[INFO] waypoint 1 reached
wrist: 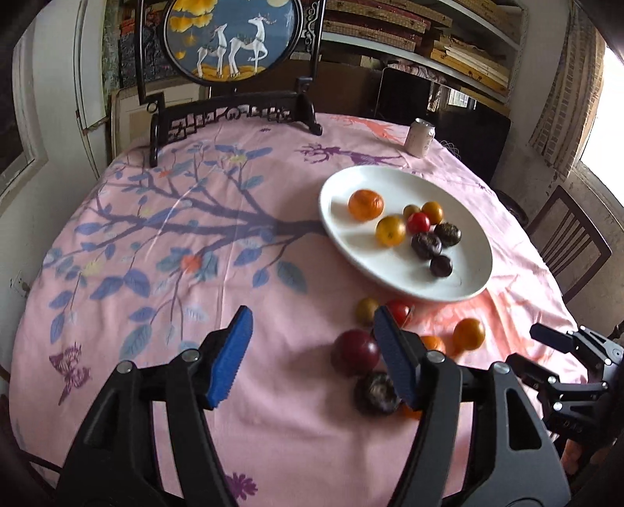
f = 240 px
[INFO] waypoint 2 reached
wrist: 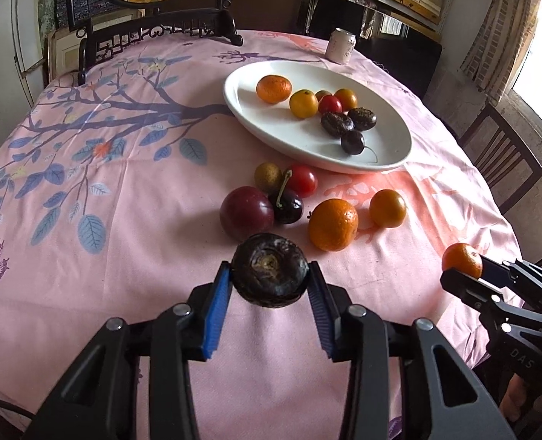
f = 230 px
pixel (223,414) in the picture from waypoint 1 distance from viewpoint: 14.3 cm
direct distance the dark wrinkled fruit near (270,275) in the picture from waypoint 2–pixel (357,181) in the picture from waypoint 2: 16.6 cm
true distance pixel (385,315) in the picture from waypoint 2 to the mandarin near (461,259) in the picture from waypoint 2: 7.5 cm
